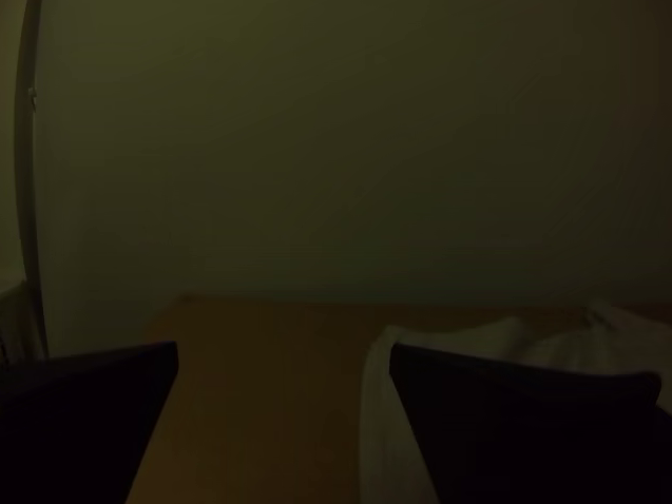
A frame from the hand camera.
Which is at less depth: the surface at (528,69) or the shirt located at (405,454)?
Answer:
shirt located at (405,454)
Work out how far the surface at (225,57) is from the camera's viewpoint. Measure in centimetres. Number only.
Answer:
50.0
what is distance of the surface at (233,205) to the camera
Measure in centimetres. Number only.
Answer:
56.1
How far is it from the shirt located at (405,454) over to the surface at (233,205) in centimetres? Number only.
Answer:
44.7
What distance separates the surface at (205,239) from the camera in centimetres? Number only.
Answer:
57.4
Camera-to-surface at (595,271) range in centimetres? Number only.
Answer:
59.8
